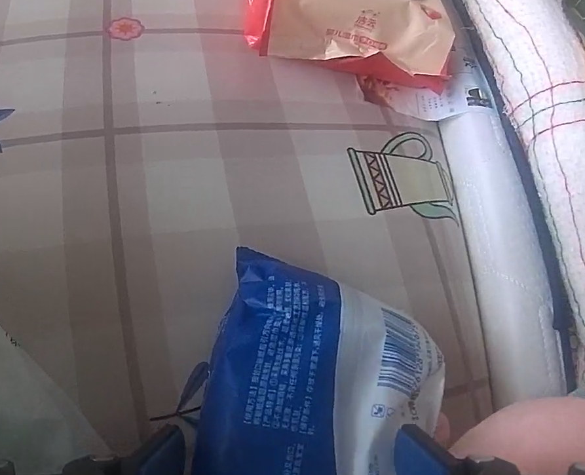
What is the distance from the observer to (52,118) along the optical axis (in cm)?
21.2

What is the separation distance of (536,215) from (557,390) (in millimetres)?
94

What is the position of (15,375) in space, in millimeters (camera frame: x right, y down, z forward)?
(-80, 36, 120)

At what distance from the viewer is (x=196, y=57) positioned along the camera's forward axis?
254 millimetres

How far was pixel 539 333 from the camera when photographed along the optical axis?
22.6 cm

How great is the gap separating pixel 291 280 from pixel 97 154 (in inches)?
4.37

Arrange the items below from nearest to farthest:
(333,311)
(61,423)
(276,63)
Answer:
(61,423) < (333,311) < (276,63)

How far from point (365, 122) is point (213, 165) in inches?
3.70

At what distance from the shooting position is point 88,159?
0.209 m

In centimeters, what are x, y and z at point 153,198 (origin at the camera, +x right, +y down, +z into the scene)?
(-6.1, -1.9, 21.1)

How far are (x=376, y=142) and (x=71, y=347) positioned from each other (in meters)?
0.186

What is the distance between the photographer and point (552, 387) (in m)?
0.217

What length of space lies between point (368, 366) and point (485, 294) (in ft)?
0.377

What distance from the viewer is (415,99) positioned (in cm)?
28.3

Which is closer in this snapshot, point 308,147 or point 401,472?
point 401,472

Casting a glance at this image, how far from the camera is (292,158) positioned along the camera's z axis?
243 mm

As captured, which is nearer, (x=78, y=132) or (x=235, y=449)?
(x=235, y=449)

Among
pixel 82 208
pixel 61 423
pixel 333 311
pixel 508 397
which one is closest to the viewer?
pixel 61 423

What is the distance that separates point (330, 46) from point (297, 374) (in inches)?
6.98

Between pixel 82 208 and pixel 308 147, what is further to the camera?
pixel 308 147

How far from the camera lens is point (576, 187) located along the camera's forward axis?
22.3cm

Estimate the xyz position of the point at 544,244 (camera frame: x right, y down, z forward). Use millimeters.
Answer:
(135, 0, 240)

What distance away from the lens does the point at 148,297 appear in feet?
0.627
